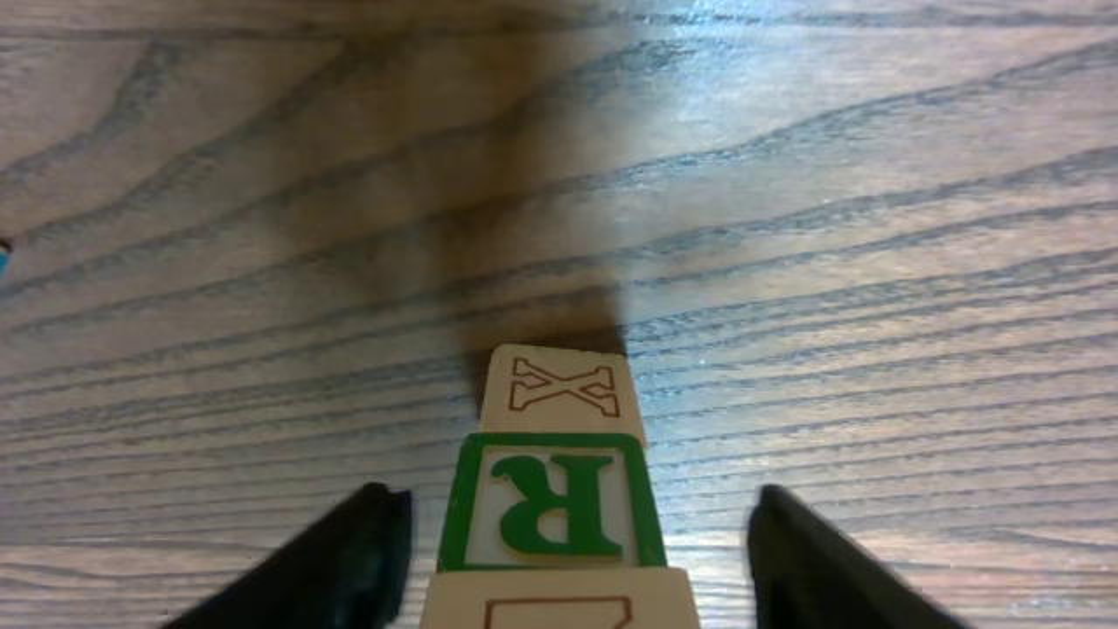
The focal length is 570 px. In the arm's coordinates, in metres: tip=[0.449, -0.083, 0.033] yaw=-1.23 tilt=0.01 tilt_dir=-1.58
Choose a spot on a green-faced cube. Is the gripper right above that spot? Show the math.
Green-faced cube: at (552, 505)
Going straight down, the gripper lands at: (556, 391)
Error right in the picture ≈ -0.001 m
Error up in the picture ≈ 0.011 m, after correcting for the viewing angle (in raw pixels, the point is below the landing spot)
Picture right, in the arm's axes = (cos(yaw), sin(yaw)) = (cos(-1.23), sin(-1.23)) = (0.334, -0.942)
Picture up, in the arm's axes = (-sin(yaw), cos(yaw)) = (0.942, 0.334)
Move = error right * picture right + error up * picture up = -0.001 * (0.334, -0.942) + 0.011 * (0.942, 0.334) = (0.010, 0.005) m
Goal = tip + move = (0.449, -0.083) + (0.010, 0.005) = (0.459, -0.078) m
Length of the move = sqrt(0.010^2 + 0.005^2) = 0.011 m
Lined up (within 0.02 m)? 0.011 < 0.02, so yes
